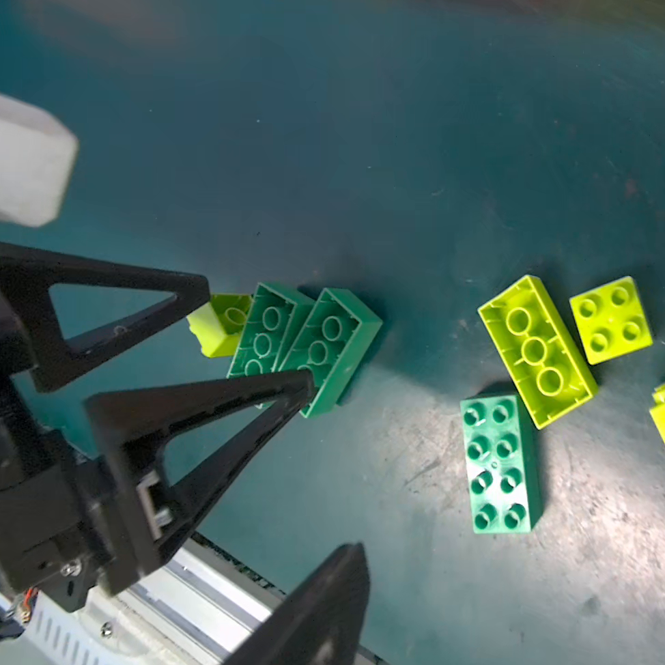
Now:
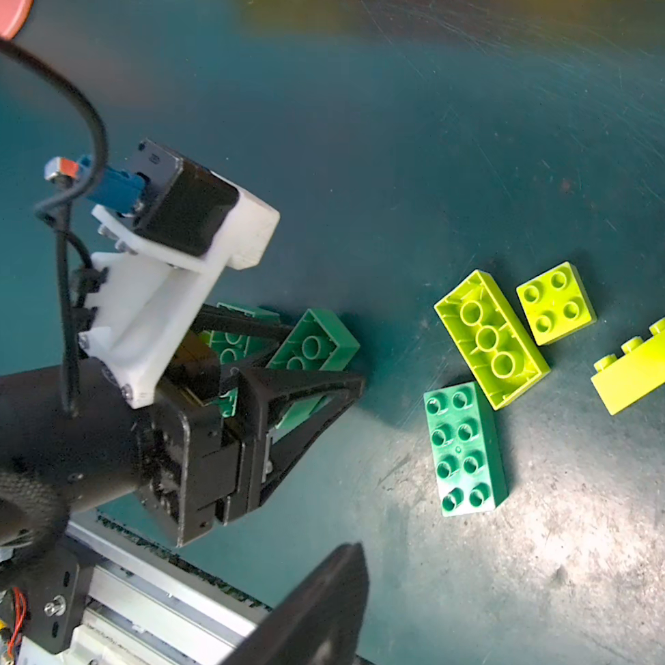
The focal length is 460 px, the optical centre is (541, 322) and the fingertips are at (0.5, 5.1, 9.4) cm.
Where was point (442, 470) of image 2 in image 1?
[477, 485]
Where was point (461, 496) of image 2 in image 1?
[494, 513]
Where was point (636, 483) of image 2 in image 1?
out of view
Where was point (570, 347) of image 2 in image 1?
[622, 367]
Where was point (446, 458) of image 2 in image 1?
[482, 473]
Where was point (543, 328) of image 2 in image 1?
[598, 347]
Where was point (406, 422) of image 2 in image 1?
[437, 424]
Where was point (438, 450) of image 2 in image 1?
[473, 463]
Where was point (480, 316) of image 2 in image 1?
[528, 325]
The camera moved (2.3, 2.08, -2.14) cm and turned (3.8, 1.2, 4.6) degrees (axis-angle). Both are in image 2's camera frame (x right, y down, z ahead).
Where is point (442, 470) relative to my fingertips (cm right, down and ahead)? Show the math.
In image 1: (477, 485)
Lens distortion: small
Without the rotation = (477, 485) rotated by (-3.8, -1.2, -4.6) degrees = (480, 526)
Parallax in y = 526 − 470 = 56 px
Pixels from centre = 526 − 322 = 204 px
Depth = (focal length × move down − pixels from centre × move ahead) / parallax = (460 × 2.08 − 204 × (-2.14)) / 56 = (956.8 − (-436.56)) / 56 = 1393.36 / 56 = 24.9 cm
Right of the camera ≈ -5.3 cm
Down from the camera ≈ 7.4 cm
Offset = (right, down, depth) − fingertips = (-5.3, 7.4, 24.9) − (0.5, 5.1, 9.4) = (-5.8, 2.3, 15.5) cm
Would the fingertips close on that exact spot? no
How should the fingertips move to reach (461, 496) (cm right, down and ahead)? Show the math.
In image 1: (494, 513)
Lens distortion: small
Without the rotation = (494, 513) rotated by (-3.8, -1.2, -4.6) degrees = (500, 554)
Parallax in y = 554 − 496 = 58 px
Pixels from centre = 554 − 322 = 232 px
Depth = (focal length × move down − pixels from centre × move ahead) / parallax = (460 × 2.08 − 232 × (-2.14)) / 58 = (956.8 − (-496.48)) / 58 = 1453.28 / 58 = 25.1 cm
Right of the camera ≈ -4.4 cm
Down from the camera ≈ 8.8 cm
Offset = (right, down, depth) − fingertips = (-4.4, 8.8, 25.1) − (0.5, 5.1, 9.4) = (-4.9, 3.7, 15.7) cm
Would the fingertips close on that exact spot? no
